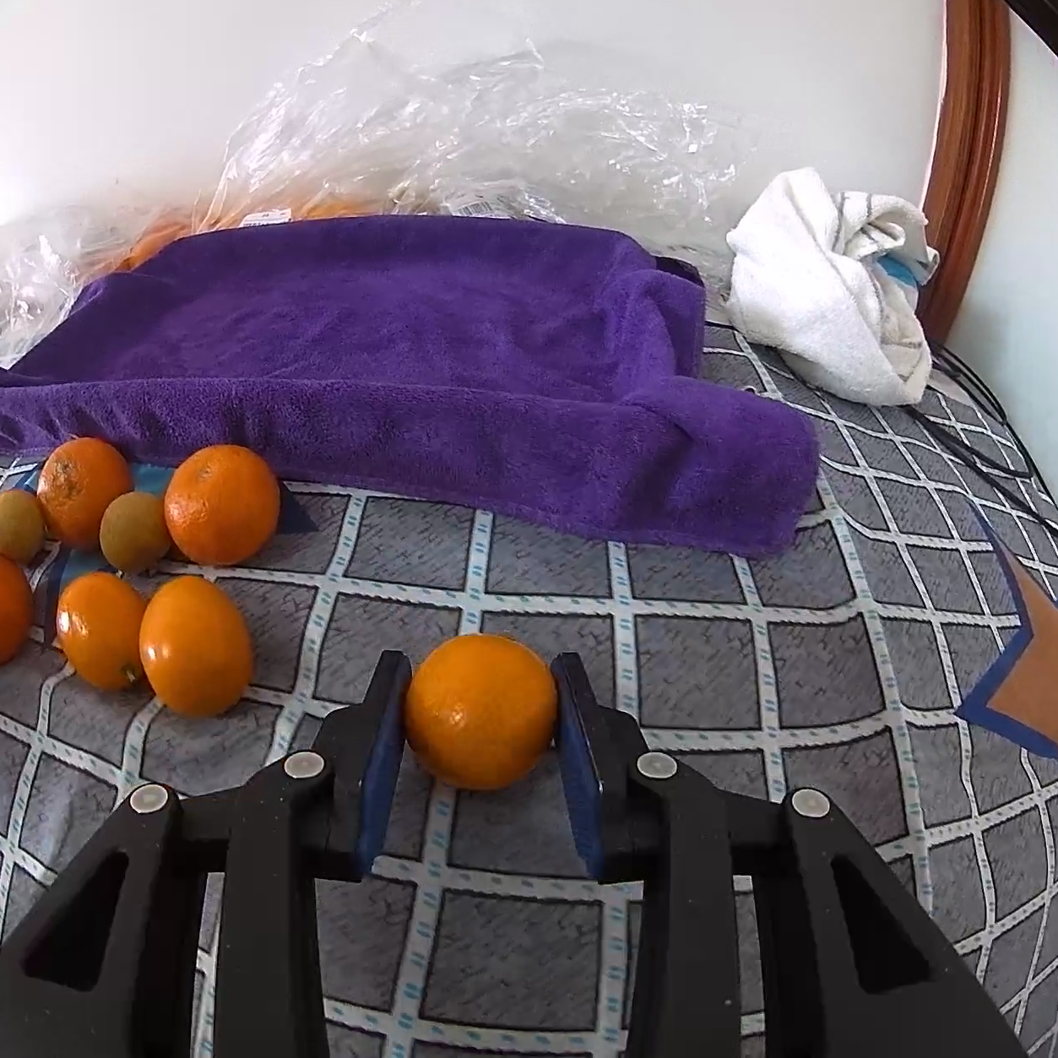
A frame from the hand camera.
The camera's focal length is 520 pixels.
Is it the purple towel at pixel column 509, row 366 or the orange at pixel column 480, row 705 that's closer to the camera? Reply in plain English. The orange is the nearer one.
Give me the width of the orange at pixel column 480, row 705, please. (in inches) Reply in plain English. About 1.2 in, judging by the image.
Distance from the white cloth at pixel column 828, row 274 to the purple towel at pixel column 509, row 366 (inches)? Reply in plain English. I get 6.9 in.
